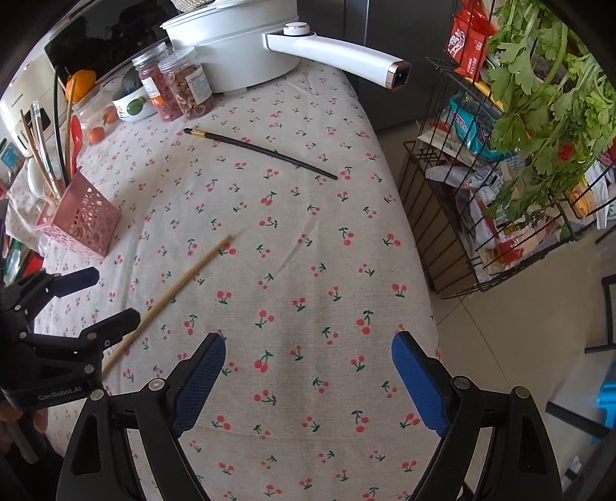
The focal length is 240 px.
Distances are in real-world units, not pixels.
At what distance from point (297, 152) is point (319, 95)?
0.140 metres

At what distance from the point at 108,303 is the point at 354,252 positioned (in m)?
0.273

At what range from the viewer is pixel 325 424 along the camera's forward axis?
15.2 centimetres

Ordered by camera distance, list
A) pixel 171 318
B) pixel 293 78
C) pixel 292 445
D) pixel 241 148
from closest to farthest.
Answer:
pixel 292 445 → pixel 171 318 → pixel 241 148 → pixel 293 78

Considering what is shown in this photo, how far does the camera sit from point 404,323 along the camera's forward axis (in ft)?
0.587

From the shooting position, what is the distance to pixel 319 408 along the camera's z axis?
0.158 meters

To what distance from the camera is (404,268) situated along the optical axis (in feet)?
0.637

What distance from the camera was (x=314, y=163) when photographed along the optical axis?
24.1 centimetres

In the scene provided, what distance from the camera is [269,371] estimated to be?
17.1 centimetres

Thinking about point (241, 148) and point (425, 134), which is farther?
point (425, 134)

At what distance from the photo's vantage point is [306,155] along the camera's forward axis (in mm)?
246

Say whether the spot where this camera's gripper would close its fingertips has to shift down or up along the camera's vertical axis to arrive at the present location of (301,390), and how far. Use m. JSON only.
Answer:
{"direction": "down", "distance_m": 0.054}

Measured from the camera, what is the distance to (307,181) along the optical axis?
0.766ft

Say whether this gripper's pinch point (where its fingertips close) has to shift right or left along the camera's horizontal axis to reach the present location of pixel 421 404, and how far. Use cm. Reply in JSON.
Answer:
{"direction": "right", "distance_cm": 4.2}

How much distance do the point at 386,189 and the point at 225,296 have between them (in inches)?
7.36

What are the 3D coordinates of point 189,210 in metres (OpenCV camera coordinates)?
(-0.132, -0.066, 0.230)

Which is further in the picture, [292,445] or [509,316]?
[509,316]

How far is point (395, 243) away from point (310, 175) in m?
0.113

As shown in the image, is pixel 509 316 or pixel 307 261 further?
pixel 509 316

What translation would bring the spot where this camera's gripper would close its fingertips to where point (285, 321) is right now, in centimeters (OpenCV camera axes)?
(-2.1, 0.3, 5.6)

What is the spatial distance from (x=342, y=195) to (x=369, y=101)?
48.2cm

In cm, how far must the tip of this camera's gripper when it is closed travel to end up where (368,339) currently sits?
6.6

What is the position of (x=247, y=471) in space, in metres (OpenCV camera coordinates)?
(-0.051, 0.164, 0.138)

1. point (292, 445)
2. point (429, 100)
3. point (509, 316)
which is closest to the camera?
point (292, 445)

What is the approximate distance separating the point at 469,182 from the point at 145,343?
0.424 meters

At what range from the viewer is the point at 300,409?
0.519 ft

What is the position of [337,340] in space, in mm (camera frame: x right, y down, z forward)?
(21, 53, 179)
